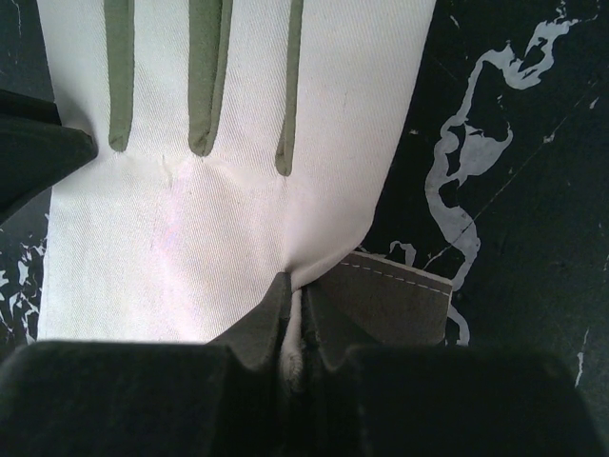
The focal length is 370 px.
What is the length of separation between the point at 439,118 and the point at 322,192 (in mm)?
48

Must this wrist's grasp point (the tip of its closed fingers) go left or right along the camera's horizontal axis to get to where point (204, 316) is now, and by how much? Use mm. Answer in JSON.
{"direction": "left", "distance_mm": 41}

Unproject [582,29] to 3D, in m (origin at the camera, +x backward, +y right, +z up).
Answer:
(-0.112, 0.084, 0.062)

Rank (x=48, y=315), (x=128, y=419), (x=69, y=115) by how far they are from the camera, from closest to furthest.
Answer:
1. (x=128, y=419)
2. (x=69, y=115)
3. (x=48, y=315)

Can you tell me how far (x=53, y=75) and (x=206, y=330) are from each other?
0.118 meters

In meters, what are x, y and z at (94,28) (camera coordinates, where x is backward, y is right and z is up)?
(-0.133, -0.076, 0.074)

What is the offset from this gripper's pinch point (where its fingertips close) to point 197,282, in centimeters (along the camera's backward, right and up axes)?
(-0.7, -4.3, -0.1)

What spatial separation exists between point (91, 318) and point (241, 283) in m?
0.080

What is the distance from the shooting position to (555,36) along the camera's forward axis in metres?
0.114

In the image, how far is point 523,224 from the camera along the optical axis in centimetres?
13.0

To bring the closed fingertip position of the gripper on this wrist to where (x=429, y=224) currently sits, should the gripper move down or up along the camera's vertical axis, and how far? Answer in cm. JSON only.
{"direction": "up", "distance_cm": 2.3}

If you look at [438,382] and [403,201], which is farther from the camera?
[403,201]

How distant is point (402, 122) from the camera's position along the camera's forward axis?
0.419 feet

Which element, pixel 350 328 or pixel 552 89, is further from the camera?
pixel 552 89

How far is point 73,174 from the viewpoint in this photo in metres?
0.155

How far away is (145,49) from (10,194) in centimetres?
7.1

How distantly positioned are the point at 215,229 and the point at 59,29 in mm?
92

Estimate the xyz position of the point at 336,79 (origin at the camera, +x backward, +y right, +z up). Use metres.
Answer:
(-0.119, 0.010, 0.049)

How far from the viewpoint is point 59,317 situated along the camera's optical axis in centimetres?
17.9

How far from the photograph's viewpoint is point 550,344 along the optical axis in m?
0.138

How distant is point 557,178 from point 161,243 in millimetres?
150

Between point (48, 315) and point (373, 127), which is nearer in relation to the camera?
point (373, 127)

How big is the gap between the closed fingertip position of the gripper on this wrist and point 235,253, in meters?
0.028

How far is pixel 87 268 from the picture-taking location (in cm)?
16.7

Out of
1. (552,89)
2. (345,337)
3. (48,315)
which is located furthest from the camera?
(48,315)

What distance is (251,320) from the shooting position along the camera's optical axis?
94mm

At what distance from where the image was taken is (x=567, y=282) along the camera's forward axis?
0.131m
